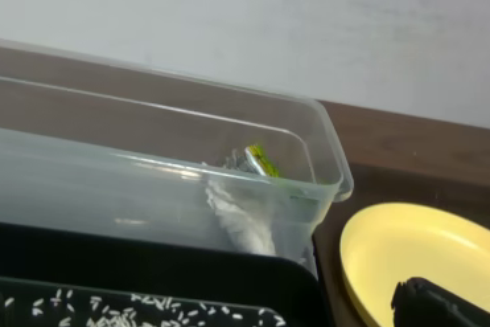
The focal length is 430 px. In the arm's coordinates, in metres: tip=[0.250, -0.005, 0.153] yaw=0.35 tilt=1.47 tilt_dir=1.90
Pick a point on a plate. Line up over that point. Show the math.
Plate: pixel (407, 241)
Going straight down, the gripper lands: below the image
Offset right in the image ≈ 0.217 m
Offset up in the image ≈ 0.213 m
Image right, in the arm's axes = (cos(yaw), sin(yaw)) = (cos(0.35), sin(0.35)) = (0.939, 0.343)
Image up, in the arm's axes = (-sin(yaw), cos(yaw)) = (-0.343, 0.939)
Move = offset right × image right + offset up × image up = 0.217 × (0.939, 0.343) + 0.213 × (-0.343, 0.939) = (0.131, 0.274) m
Goal = tip + move = (0.250, -0.005) + (0.131, 0.274) = (0.381, 0.269) m
Distance to move = √(0.131² + 0.274²) = 0.304 m
Lined up before the move (within 0.02 m)? 0.304 ≥ 0.02, so no
